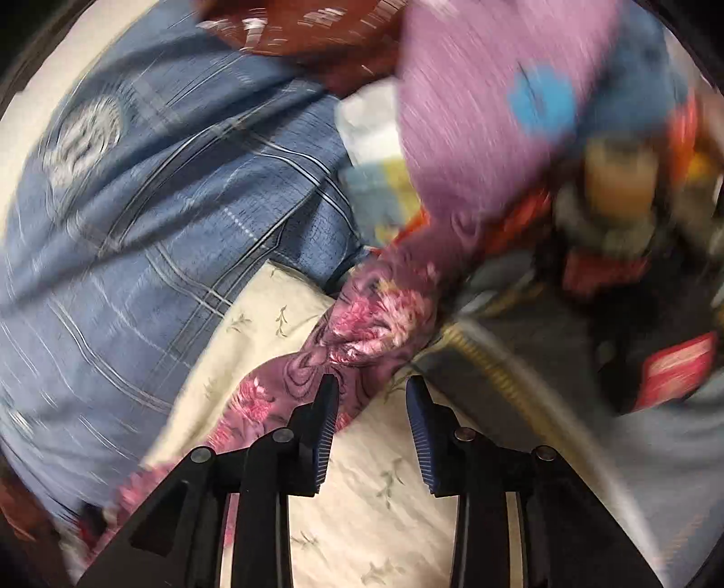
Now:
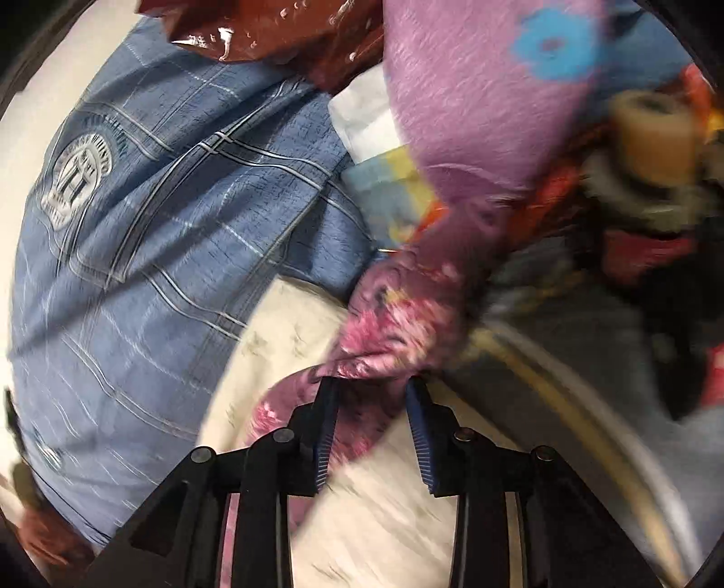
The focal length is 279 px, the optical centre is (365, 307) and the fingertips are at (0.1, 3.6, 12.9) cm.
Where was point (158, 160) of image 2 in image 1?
[168, 136]
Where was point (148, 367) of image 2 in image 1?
[132, 337]
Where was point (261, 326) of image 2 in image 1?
[247, 306]
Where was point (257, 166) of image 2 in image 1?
[262, 156]
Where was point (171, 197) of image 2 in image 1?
[177, 174]
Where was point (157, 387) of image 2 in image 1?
[139, 357]
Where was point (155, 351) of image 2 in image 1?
[141, 322]
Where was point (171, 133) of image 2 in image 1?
[184, 111]
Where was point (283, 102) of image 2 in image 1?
[294, 98]
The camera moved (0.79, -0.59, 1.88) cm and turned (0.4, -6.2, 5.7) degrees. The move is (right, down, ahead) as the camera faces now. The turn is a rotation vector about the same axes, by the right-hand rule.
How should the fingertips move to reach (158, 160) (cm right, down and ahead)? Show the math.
In image 1: (168, 136)
Lens distortion: too large to triangulate
Depth by eye ≈ 15.5 cm
Right of the camera ≈ -16.8 cm
Down from the camera ≈ -11.9 cm
From the fingertips = (right, down, depth) − fingertips = (-16.8, -11.9, 15.5) − (0.1, 3.6, 12.9) = (-16.9, -15.5, 2.6) cm
Between the fingers? no
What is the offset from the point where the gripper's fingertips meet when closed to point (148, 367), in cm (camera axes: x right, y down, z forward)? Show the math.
In image 1: (132, 337)
Lens distortion: too large to triangulate
Depth by eye ≈ 19.9 cm
Right of the camera ≈ -20.4 cm
Down from the camera ≈ 5.6 cm
From the fingertips = (right, down, depth) − fingertips = (-20.4, 5.6, 19.9) − (0.1, 3.6, 12.9) = (-20.5, 2.0, 7.0) cm
Between the fingers? no
